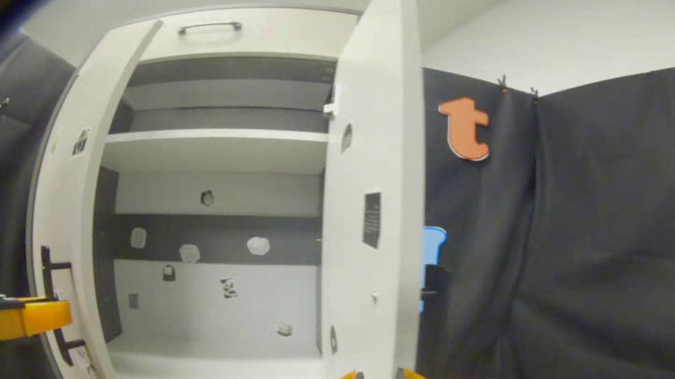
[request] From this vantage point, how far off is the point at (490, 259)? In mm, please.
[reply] Around 943 millimetres.
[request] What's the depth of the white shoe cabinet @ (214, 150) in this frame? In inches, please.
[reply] Around 19 inches.
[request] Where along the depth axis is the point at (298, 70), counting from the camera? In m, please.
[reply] Around 0.52 metres.
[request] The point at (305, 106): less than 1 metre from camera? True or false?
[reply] True.
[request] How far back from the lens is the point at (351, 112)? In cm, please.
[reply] Around 31 centimetres.
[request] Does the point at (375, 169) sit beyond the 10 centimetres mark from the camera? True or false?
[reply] True.
